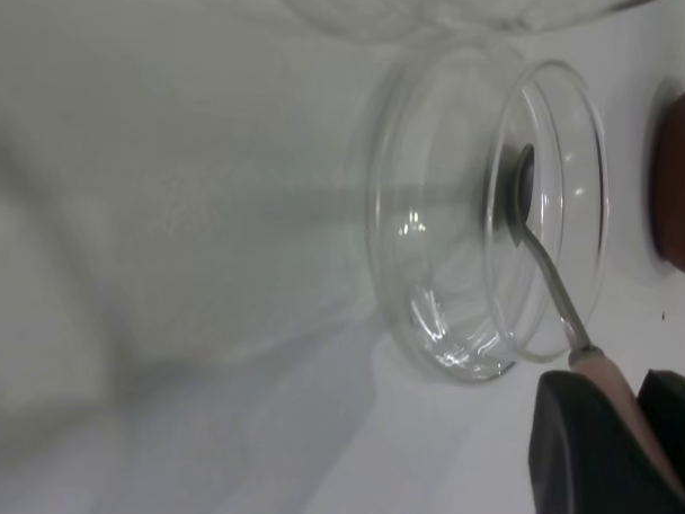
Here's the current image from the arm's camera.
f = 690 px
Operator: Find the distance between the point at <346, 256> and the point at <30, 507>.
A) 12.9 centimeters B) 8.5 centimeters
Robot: B
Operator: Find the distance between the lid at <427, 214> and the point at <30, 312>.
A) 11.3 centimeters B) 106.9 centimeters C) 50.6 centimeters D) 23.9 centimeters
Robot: A
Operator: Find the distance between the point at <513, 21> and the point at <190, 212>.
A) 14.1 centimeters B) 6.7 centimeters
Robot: A
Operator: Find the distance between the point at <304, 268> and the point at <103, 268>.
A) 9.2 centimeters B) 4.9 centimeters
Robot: B
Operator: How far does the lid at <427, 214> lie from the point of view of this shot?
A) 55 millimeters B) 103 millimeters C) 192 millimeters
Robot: C
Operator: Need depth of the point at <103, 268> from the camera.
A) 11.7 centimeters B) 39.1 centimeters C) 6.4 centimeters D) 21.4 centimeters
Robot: A
